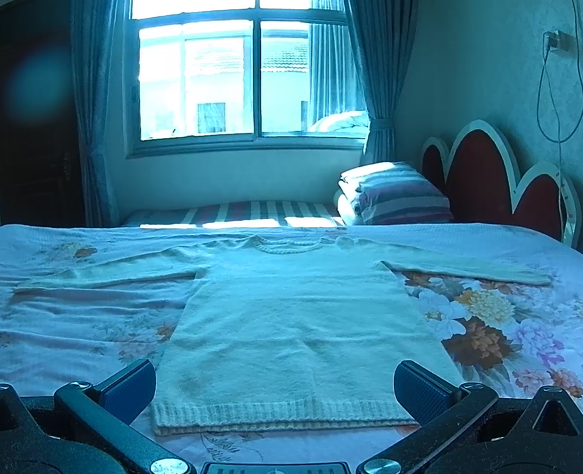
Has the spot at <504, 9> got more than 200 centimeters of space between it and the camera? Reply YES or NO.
NO.
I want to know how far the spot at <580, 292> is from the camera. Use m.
0.580 meters.
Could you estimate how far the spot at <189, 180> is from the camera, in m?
2.308 meters.
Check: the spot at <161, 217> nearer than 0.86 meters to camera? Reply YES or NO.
NO.
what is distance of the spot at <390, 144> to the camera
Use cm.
227.9 centimeters.
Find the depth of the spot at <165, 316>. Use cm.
52.7 centimeters.
